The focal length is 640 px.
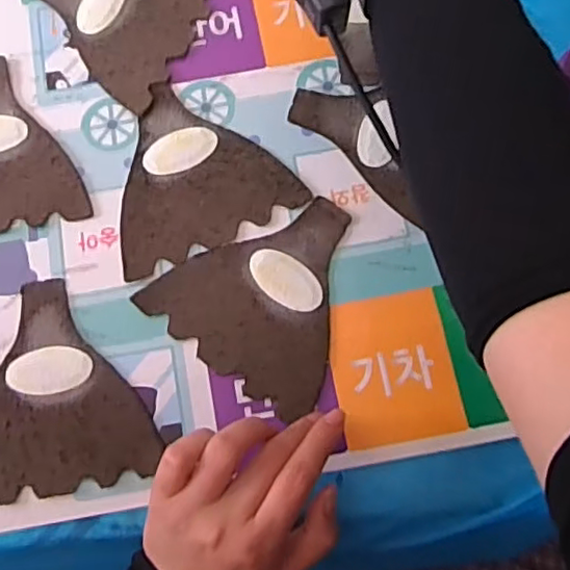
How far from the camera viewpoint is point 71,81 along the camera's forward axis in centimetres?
43.2

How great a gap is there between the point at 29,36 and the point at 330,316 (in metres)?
0.288

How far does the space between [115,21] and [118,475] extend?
305 millimetres

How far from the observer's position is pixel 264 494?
0.318 m

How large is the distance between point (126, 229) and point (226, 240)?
0.065 metres

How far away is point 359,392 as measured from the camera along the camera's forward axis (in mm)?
382

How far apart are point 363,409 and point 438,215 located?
0.450ft

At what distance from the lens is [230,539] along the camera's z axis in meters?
0.311

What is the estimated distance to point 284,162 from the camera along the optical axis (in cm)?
41.9

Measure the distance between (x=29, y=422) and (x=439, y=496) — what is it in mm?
240

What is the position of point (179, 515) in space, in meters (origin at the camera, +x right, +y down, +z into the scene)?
(-0.053, 0.114, 0.318)

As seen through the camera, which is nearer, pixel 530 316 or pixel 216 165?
pixel 530 316

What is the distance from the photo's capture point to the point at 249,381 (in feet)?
1.255

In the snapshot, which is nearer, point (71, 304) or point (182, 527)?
point (182, 527)

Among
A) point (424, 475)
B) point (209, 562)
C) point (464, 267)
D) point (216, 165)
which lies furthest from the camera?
point (216, 165)

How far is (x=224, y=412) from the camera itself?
0.378 metres

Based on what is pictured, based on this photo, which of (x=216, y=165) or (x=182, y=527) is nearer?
(x=182, y=527)

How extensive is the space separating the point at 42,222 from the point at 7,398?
0.113 m

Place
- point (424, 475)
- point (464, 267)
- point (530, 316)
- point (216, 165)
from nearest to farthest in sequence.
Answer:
1. point (530, 316)
2. point (464, 267)
3. point (424, 475)
4. point (216, 165)

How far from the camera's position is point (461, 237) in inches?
11.24

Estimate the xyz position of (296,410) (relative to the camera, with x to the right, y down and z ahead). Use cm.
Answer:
(0.7, 7.3, 37.9)

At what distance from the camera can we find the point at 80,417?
0.372 metres

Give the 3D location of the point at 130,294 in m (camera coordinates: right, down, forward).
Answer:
(-0.096, 0.006, 0.392)
